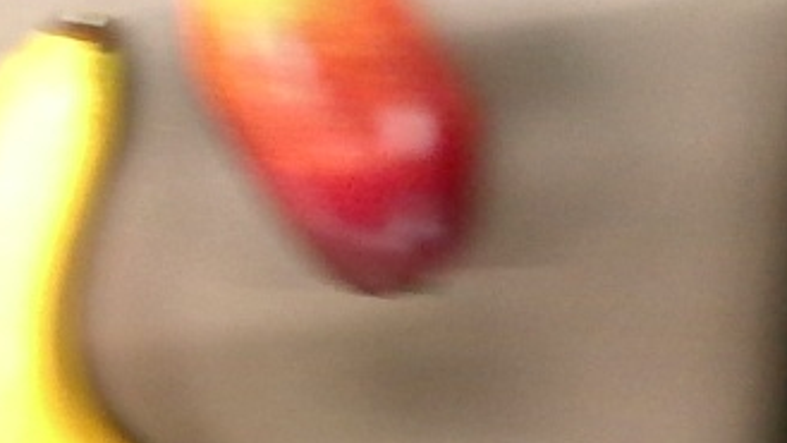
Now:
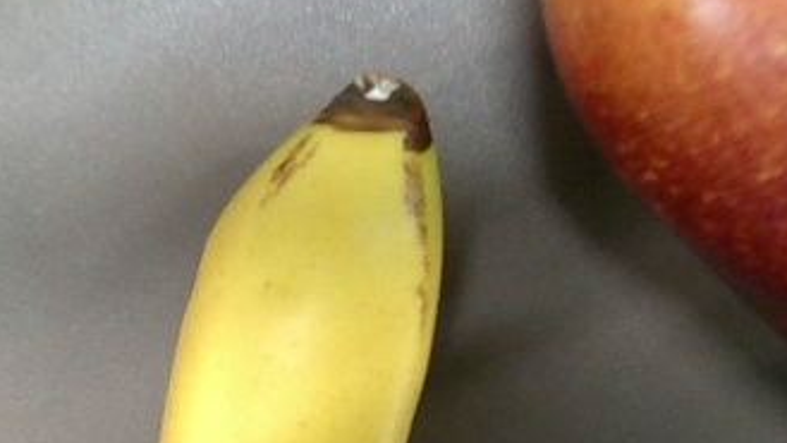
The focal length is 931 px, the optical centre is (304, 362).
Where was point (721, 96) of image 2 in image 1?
[216, 76]
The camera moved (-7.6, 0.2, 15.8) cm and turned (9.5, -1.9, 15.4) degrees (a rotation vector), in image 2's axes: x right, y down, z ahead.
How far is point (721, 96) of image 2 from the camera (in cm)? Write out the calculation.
In image 1: (216, 76)
Lens distortion: small
Without the rotation = (216, 76) rotated by (-9.5, 1.9, -15.4) degrees = (199, 265)
Shift in x = 199 - 721 = -522 px
Pixels from centre = 199 - 304 = -105 px
Depth = (focal length * move right - pixels from centre * move ahead) / shift = (931 * (-7.6) - (-105) * 15.8) / (-522) = (-7075.6 - (-1659)) / (-522) = -5416.6 / (-522) = 10.4 cm
